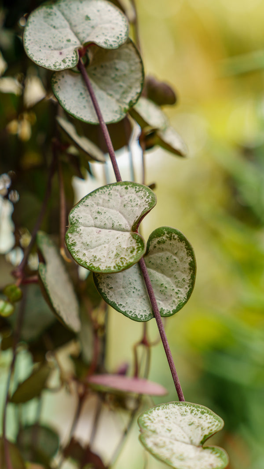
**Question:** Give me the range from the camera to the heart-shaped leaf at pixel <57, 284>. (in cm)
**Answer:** 10.7 cm

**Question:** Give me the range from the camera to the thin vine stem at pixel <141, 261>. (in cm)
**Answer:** 8.4 cm

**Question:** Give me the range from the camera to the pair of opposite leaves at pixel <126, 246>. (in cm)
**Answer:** 7.8 cm

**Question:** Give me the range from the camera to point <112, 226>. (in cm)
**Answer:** 8.1 cm

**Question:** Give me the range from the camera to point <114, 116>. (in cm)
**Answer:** 10.3 cm

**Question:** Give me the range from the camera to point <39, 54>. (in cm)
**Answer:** 9.2 cm

